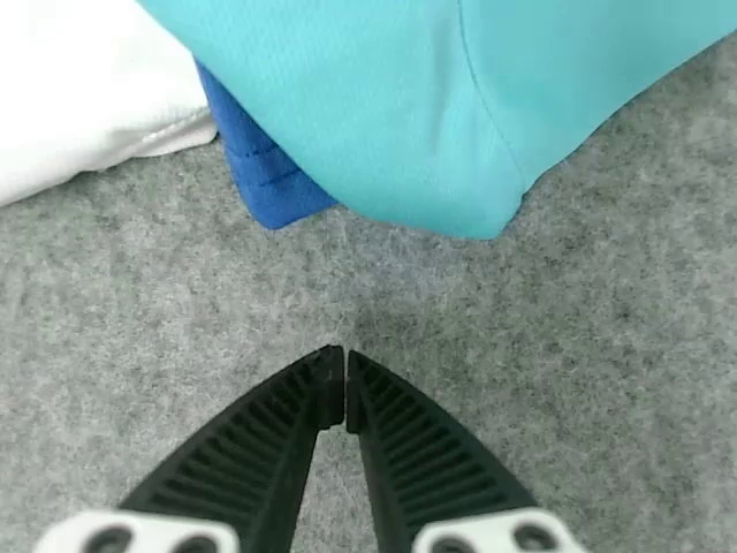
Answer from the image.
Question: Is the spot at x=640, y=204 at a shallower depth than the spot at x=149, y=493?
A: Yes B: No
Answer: B

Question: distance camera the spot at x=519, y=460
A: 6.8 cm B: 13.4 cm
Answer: B

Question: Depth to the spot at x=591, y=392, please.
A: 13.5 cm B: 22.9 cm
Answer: A

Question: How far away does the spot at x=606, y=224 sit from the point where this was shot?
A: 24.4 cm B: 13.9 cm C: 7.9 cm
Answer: B

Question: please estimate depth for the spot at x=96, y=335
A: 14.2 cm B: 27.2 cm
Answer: A

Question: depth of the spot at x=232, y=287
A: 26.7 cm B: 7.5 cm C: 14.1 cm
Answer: C

